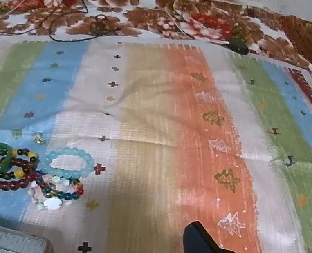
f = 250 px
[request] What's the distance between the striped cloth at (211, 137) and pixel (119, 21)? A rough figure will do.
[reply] 53 cm
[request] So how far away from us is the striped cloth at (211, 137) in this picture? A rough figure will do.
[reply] 42 cm
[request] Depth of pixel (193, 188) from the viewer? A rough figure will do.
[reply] 34 cm
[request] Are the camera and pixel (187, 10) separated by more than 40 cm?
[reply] yes
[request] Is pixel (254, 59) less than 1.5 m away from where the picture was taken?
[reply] yes
